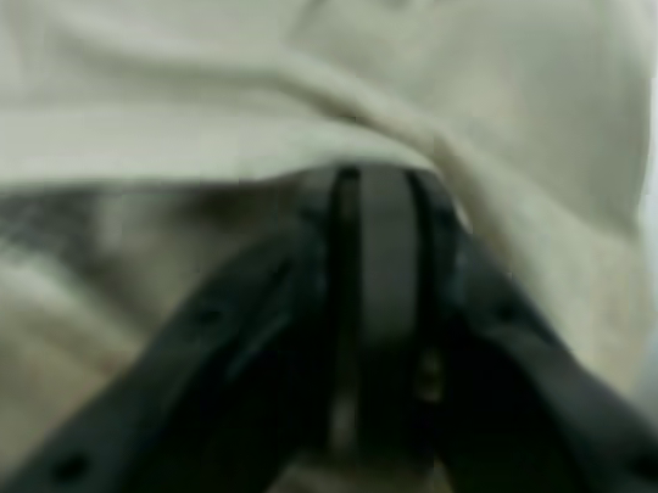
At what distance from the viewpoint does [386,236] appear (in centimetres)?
9.4

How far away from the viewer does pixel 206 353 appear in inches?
3.06

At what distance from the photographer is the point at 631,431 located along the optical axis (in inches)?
2.55

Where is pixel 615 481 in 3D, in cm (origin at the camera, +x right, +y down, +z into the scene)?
(2.6, 2.1, 5.8)

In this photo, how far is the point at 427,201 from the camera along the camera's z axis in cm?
10.1

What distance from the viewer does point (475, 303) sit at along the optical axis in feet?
0.28

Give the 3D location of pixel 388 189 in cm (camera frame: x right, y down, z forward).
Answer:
(0.9, -0.9, 10.3)

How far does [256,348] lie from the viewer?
0.08 metres

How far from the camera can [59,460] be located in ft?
0.21

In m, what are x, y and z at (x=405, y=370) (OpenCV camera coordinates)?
(0.011, 0.017, 0.091)

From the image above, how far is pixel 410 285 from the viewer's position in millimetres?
91

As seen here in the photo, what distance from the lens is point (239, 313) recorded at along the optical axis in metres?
0.09
